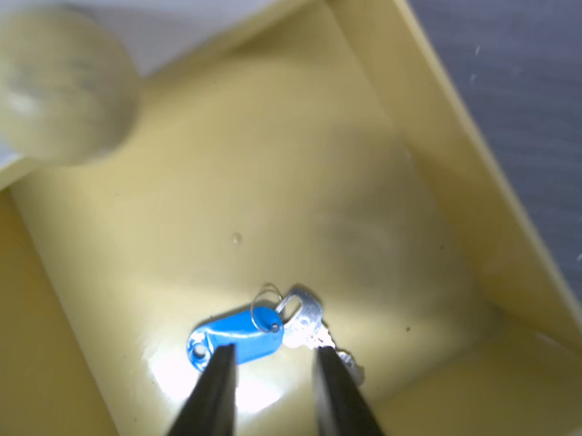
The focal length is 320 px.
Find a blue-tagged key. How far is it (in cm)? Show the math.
Pixel: (255, 334)
Endpoints: (187, 355), (282, 324)
Apparent span = sqrt((282 - 187)^2 + (355 - 324)^2) = 100 px
Real span: about 4.8 cm
Depth = focal length * real span / apparent span = 320 * 4.8 / 100 = 15.4 cm
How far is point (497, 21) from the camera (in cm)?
16.3
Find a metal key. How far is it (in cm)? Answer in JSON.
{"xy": [305, 328], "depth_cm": 15.4}
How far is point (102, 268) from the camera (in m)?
0.161
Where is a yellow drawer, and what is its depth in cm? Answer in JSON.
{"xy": [302, 164], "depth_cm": 16.0}
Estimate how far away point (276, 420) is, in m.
0.152
